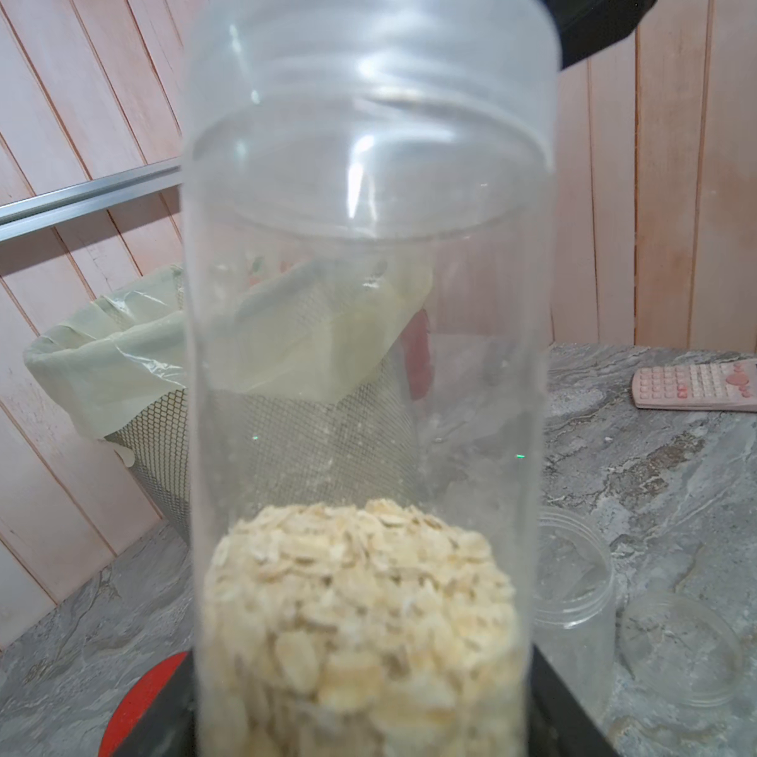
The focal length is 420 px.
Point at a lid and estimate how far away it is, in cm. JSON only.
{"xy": [680, 648], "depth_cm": 28.4}
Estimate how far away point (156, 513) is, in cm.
61.4
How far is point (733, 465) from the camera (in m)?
0.386
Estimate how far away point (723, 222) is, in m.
0.516
